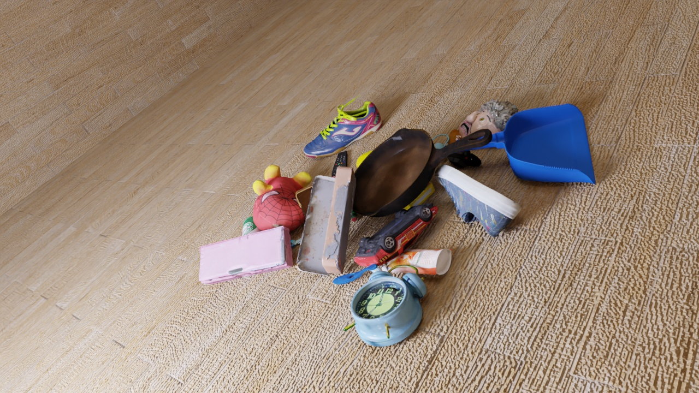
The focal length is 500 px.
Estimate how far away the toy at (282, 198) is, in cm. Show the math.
Endpoints: (272, 164), (271, 228)
Physical span ≈ 15.5 cm
Apparent span = √((272 - 271)² + (228 - 164)²) = 64 px
Distance from the camera = focal length · physical span / apparent span = 500 · 15.5 / 64 = 121.1 cm
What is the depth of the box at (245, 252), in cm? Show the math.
Endpoints: (199, 265), (290, 245)
Physical span ≈ 20.7 cm
Apparent span = √((290 - 199)² + (265 - 245)²) = 93 px
Distance from the camera = focal length · physical span / apparent span = 500 · 20.7 / 93 = 111.3 cm
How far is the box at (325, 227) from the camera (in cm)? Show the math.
Endpoints: (339, 166), (318, 274)
Physical span ≈ 22.2 cm
Apparent span = √((339 - 318)² + (274 - 166)²) = 110 px
Distance from the camera = focal length · physical span / apparent span = 500 · 22.2 / 110 = 100.9 cm
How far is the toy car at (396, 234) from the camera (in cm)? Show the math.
Endpoints: (356, 263), (436, 206)
Physical span ≈ 19.0 cm
Apparent span = √((436 - 356)² + (263 - 206)²) = 98 px
Distance from the camera = focal length · physical span / apparent span = 500 · 19.0 / 98 = 96.9 cm
